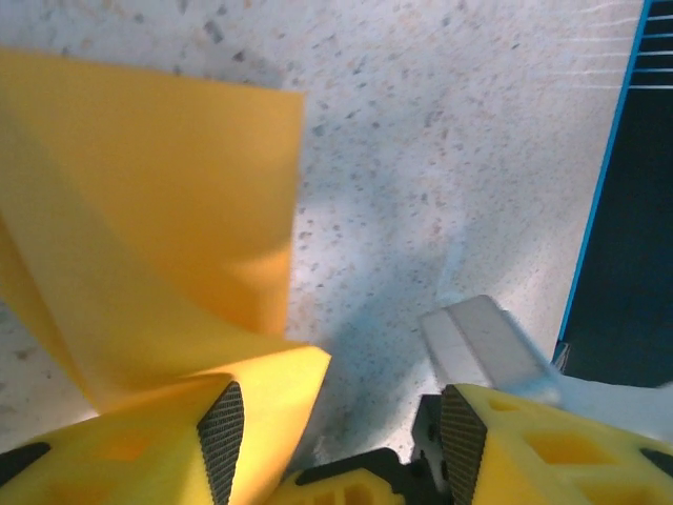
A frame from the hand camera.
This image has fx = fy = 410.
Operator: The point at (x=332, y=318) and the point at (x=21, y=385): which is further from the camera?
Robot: point at (x=332, y=318)
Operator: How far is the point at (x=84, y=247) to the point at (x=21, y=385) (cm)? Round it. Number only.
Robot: 4
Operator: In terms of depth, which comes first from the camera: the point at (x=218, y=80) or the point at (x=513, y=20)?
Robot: point at (x=218, y=80)
